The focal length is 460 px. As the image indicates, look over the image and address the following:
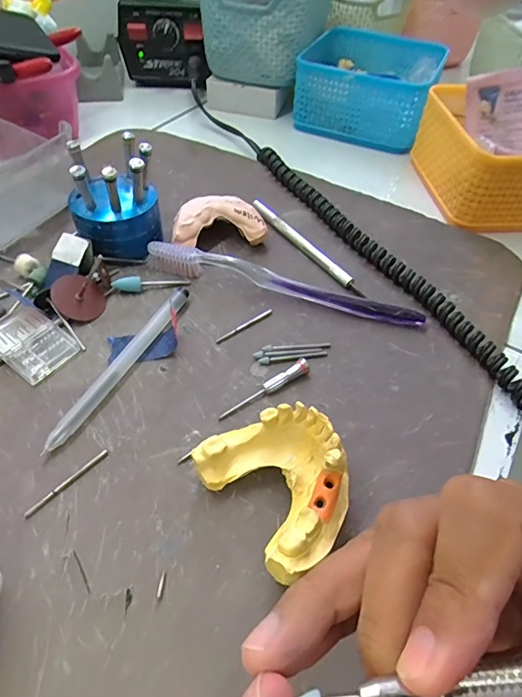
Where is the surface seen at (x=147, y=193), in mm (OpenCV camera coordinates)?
(-77, -105, 313)

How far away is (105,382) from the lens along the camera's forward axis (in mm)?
253

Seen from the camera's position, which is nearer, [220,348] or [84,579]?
[84,579]

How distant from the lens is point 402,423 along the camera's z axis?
25.0 centimetres

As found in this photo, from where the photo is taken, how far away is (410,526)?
122 mm

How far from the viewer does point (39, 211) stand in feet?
1.120

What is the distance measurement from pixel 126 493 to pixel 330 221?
251 mm

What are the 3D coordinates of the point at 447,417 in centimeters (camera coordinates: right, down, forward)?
(10.3, 3.8, 25.4)

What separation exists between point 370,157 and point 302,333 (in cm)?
26.3

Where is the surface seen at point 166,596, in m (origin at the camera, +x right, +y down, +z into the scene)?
(-0.039, 0.102, 0.190)

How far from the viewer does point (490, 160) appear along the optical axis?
32.7cm

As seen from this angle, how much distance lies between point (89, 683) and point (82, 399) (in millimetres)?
125

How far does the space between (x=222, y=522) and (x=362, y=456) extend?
3.05 inches

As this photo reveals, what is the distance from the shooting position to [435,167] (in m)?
0.394

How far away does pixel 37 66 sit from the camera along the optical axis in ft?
1.169

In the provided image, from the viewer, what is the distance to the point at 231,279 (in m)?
0.319

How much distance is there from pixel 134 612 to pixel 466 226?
0.351 metres

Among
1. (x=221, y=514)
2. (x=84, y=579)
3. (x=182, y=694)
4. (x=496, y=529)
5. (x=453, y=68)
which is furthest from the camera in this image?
(x=453, y=68)

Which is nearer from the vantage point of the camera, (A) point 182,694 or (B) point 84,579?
(A) point 182,694

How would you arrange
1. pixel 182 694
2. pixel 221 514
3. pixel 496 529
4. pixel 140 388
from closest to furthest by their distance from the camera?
pixel 496 529, pixel 182 694, pixel 221 514, pixel 140 388

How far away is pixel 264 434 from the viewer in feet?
0.716

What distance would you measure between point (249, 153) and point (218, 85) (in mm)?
107

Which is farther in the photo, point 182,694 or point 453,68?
point 453,68
